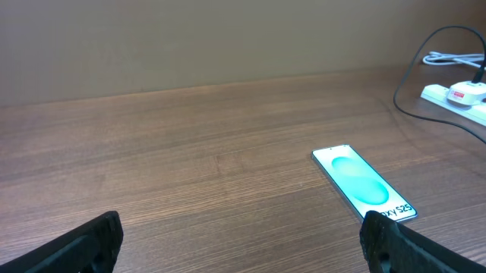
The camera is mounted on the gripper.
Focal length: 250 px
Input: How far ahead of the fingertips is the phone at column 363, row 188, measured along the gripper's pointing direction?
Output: 7.5 in
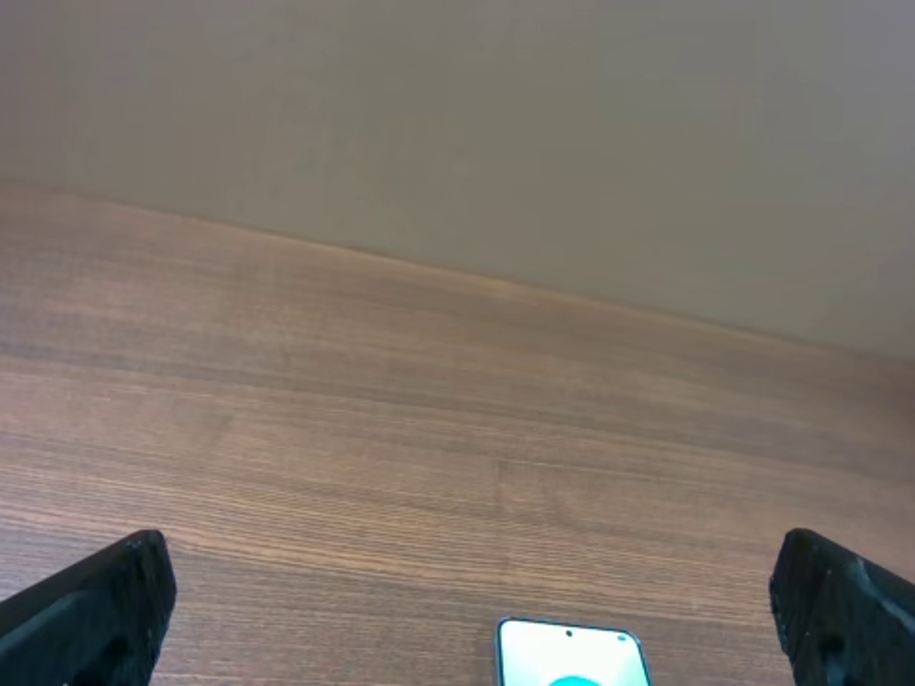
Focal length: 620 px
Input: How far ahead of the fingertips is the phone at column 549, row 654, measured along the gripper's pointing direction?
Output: 4.4 in
